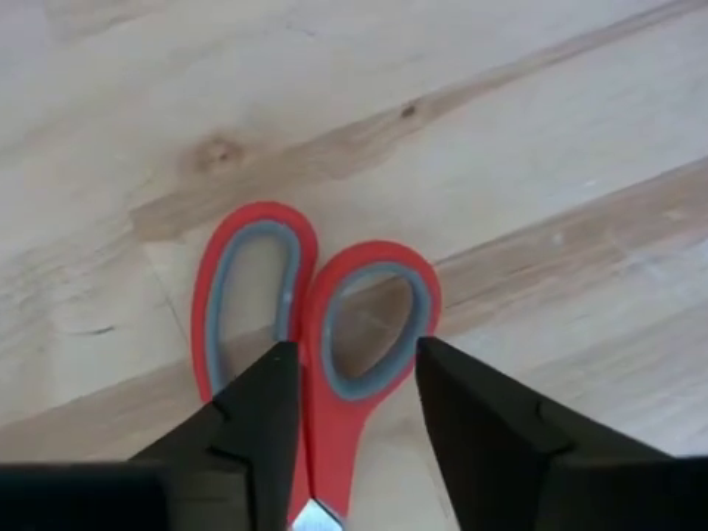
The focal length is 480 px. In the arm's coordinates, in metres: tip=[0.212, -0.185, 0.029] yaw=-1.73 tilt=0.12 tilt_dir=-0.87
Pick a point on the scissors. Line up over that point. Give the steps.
Scissors: at (314, 319)
Going straight down, the gripper lands at: (338, 311)
Gap right in the picture ≈ -0.007 m
Gap up in the picture ≈ -0.001 m
Picture right, in the arm's axes = (cos(yaw), sin(yaw)) = (cos(-1.73), sin(-1.73)) = (-0.159, -0.987)
Picture up, in the arm's axes = (-sin(yaw), cos(yaw)) = (0.987, -0.159)
Move = gap right × picture right + gap up × picture up = -0.007 × (-0.159, -0.987) + (-0.001) × (0.987, -0.159) = (0.000, 0.007) m
Target = tip + move = (0.212, -0.185) + (0.000, 0.007) = (0.212, -0.178) m
Distance to move = √(0.000² + 0.007²) = 0.007 m
Lined up already (within 0.02 m)? 0.007 < 0.02, so yes
